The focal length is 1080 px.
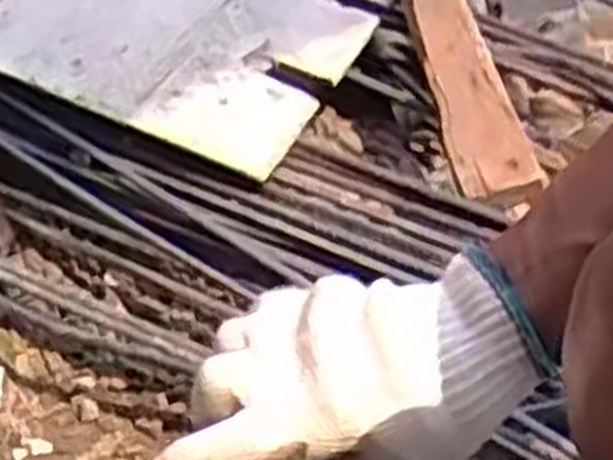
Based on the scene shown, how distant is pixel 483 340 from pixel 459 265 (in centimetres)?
4.3

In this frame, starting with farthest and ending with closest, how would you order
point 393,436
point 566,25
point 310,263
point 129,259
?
point 566,25
point 129,259
point 310,263
point 393,436

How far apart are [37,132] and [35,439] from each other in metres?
0.248

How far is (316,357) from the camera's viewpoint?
0.495 metres

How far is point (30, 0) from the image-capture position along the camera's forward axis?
91.6 centimetres

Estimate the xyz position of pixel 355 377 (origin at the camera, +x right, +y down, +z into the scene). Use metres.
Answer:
(0.022, 0.068, 0.495)

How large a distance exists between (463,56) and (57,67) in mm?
317

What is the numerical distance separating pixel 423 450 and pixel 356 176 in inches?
14.20

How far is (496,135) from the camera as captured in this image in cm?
79.4

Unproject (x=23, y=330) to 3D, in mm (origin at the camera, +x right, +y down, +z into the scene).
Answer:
(-230, 81, 862)

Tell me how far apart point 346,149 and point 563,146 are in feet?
0.576

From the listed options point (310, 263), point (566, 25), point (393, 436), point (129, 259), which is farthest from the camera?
point (566, 25)

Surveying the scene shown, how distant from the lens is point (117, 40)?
88.4 cm

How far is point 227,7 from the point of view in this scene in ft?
2.991

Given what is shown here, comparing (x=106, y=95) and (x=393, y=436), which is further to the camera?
(x=106, y=95)

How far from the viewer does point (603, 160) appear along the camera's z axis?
513 millimetres

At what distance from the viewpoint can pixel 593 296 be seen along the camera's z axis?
0.332m

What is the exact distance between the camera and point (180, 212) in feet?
2.710

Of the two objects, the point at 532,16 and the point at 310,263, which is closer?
the point at 310,263

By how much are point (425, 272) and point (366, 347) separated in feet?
0.889

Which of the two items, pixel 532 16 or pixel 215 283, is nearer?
pixel 215 283

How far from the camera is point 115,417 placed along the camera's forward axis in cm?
81.1

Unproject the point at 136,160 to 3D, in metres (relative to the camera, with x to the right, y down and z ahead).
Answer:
(-0.130, -0.053, 0.832)
